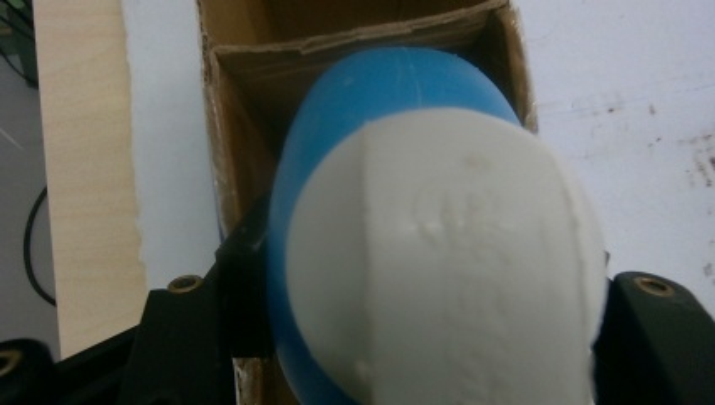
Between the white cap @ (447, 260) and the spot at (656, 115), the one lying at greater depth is the spot at (656, 115).
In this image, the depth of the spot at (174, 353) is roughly 6 centimeters.
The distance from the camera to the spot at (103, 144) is 30 centimeters.
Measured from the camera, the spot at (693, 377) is 5 centimeters away.
